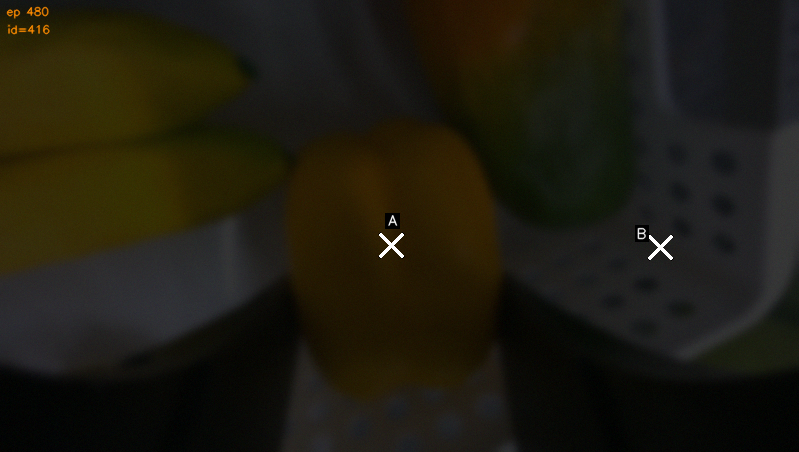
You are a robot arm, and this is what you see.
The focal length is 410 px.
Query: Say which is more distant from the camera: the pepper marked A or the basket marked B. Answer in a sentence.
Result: The basket is further.
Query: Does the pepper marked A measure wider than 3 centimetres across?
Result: Yes
